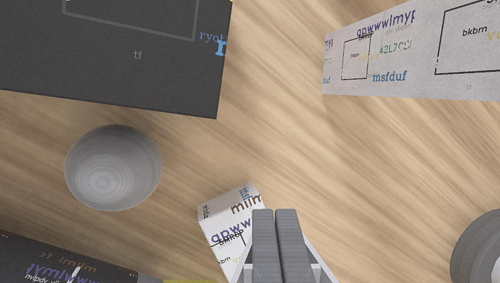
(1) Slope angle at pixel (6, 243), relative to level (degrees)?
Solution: Approximately 82°
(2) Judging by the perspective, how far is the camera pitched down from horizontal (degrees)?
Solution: Approximately 72°
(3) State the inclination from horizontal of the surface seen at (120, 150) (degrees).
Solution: Approximately 40°
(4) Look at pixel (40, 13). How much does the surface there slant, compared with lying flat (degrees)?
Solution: Approximately 0°
